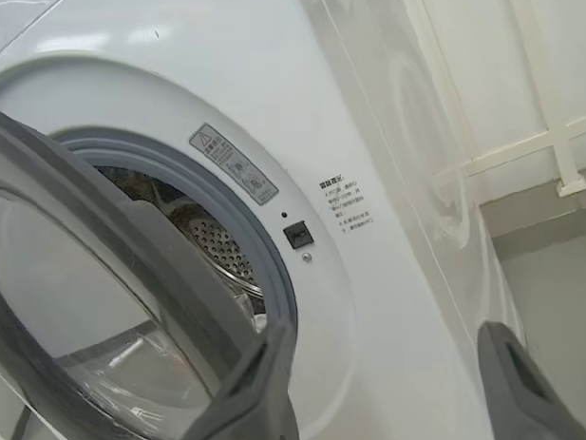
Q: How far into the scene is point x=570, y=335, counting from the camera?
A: about 75.1 centimeters
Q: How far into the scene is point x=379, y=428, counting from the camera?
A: about 46.6 centimeters
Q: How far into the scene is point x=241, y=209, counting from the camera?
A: about 43.3 centimeters
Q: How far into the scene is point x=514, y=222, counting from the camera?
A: about 107.0 centimeters
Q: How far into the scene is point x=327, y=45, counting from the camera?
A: about 33.9 centimeters
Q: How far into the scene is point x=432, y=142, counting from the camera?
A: about 53.5 centimeters
